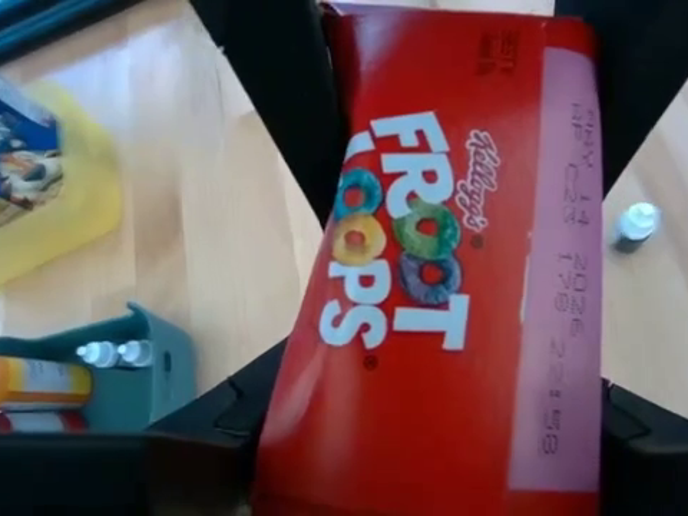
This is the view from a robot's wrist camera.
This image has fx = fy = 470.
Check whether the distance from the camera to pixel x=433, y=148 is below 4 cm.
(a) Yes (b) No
(b)

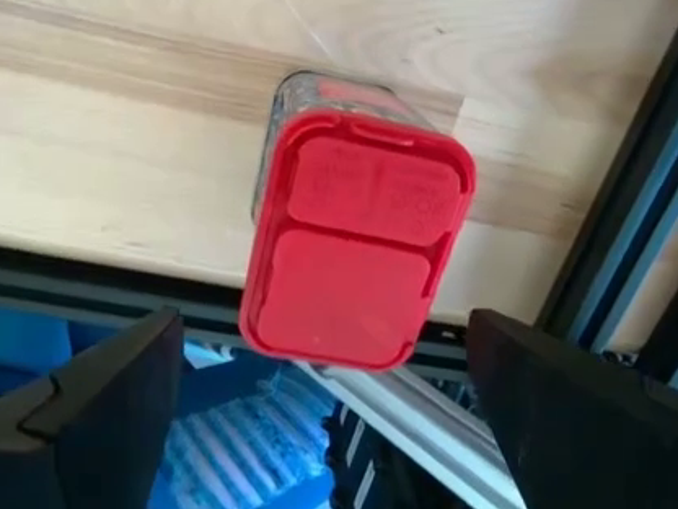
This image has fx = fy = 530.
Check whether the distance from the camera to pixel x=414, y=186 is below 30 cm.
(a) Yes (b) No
(a)

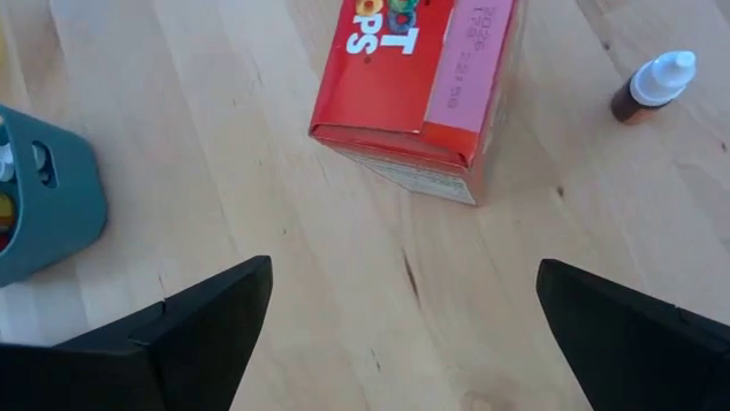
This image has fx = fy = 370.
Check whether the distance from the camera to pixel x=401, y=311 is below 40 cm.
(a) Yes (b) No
(a)

